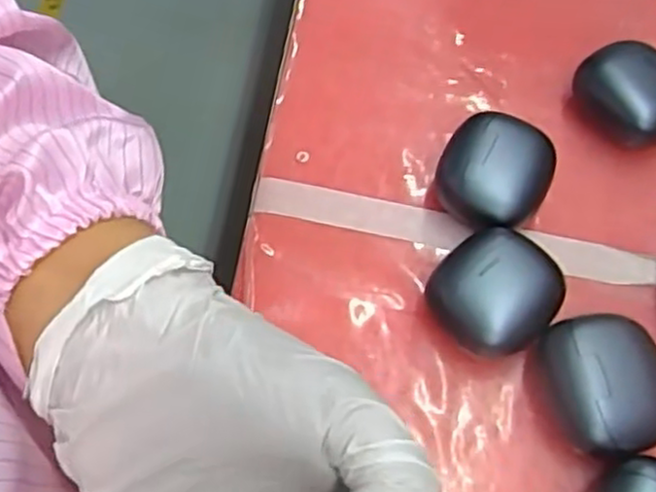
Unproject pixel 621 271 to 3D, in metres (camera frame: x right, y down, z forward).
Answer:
(0.137, 0.012, 0.339)

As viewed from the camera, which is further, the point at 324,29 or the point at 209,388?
the point at 324,29

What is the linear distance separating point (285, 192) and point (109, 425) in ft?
0.613

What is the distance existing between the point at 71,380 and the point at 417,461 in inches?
3.71

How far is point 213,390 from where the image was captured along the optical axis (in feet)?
0.594

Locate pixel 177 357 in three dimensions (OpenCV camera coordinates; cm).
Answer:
(-3.9, 2.8, 18.5)

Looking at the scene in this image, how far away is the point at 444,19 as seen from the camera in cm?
41.1

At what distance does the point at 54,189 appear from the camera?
8.69 inches

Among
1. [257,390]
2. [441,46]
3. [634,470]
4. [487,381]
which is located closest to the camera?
[257,390]

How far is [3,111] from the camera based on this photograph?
23.4 cm

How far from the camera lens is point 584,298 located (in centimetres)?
33.6

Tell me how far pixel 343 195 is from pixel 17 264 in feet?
0.585

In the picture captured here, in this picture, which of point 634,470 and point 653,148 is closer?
point 634,470

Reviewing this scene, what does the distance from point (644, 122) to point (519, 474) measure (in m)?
0.179

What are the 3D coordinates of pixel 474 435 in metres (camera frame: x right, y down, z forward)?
(0.062, 0.079, 0.305)

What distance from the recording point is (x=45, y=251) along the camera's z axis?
212 mm

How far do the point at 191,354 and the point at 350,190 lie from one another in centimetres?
18.8

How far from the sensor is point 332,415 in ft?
0.587

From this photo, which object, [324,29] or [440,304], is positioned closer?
[440,304]

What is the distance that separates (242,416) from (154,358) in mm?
28

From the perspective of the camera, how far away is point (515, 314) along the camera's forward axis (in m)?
0.305

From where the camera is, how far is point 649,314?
33.1 centimetres

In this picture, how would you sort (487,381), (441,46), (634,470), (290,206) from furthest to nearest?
(441,46) > (290,206) > (487,381) > (634,470)
